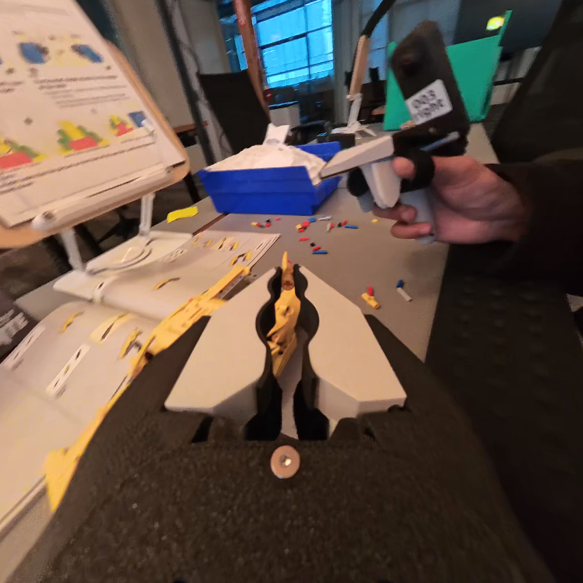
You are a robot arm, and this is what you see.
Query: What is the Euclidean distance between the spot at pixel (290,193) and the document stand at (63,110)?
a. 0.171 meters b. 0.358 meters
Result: b
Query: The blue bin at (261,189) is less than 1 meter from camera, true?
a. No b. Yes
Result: b
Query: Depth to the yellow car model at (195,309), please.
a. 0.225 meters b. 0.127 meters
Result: a
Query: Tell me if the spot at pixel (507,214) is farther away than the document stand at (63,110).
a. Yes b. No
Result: b
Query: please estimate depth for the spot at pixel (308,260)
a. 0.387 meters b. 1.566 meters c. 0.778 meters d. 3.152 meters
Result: a
